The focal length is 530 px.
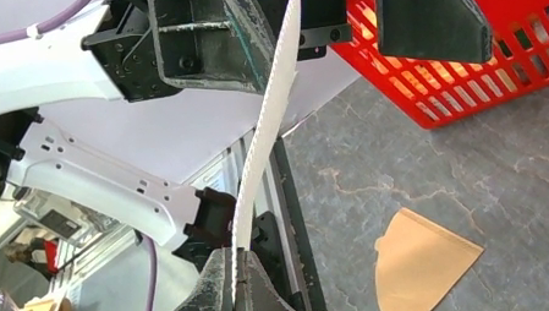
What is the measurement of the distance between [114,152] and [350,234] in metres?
0.473

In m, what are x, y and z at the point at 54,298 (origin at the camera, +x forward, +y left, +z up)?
(0.953, 0.417, -0.269)

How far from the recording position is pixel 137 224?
562mm

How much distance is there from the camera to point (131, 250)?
94.4 centimetres

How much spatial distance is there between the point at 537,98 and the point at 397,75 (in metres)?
0.148

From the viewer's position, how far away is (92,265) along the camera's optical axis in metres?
1.006

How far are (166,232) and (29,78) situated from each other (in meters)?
0.221

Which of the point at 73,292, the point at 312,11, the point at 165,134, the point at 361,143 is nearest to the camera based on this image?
the point at 312,11

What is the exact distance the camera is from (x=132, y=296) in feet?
2.782

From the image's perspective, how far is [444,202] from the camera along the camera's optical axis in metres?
0.568

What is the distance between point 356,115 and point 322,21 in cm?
48.4

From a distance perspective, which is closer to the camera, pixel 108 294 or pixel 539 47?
pixel 539 47

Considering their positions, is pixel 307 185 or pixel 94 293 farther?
pixel 94 293

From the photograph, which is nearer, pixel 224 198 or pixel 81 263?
pixel 224 198

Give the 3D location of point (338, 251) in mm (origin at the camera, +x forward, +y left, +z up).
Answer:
(623, -74, -114)

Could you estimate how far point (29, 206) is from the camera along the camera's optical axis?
3.355ft

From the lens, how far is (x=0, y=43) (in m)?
0.416

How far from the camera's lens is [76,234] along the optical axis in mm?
1086

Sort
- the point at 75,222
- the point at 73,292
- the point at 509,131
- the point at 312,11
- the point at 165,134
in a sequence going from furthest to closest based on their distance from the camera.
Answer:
the point at 75,222
the point at 73,292
the point at 165,134
the point at 509,131
the point at 312,11

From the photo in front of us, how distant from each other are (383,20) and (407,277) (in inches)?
13.66

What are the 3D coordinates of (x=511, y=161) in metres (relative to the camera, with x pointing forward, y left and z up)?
(0.545, -0.237, -0.007)

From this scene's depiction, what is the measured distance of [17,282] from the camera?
10.623ft

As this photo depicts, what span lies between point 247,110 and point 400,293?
1.510ft
